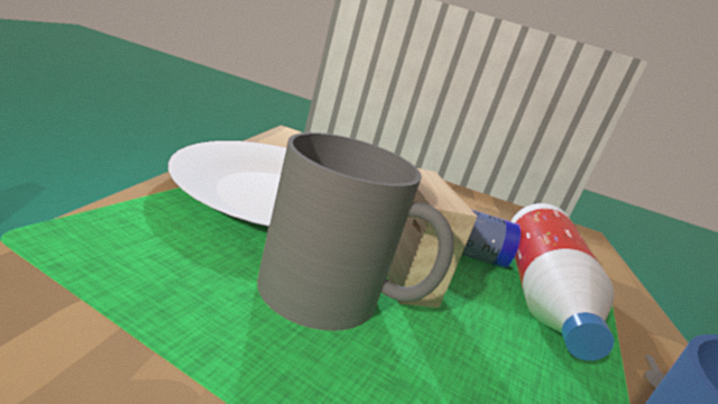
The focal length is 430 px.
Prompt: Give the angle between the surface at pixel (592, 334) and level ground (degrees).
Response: 90°

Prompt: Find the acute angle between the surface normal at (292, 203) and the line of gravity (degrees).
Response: 90°

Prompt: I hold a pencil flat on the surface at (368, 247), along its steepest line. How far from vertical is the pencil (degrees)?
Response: 0°

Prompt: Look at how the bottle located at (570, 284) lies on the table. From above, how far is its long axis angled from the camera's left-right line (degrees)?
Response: 77°

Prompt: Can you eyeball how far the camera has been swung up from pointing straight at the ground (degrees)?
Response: 68°

